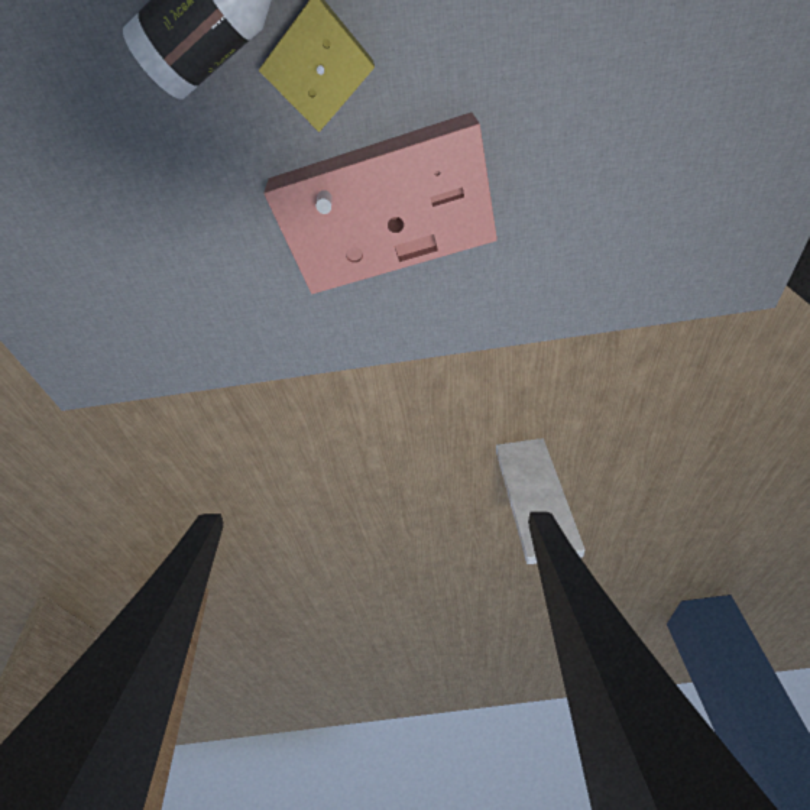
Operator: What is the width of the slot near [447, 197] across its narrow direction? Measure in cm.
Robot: 1
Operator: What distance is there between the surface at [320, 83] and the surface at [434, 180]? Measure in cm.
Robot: 11
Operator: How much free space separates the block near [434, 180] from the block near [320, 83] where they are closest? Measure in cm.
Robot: 3
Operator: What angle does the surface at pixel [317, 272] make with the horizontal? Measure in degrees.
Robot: 0
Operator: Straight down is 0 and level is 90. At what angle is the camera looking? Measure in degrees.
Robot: 44
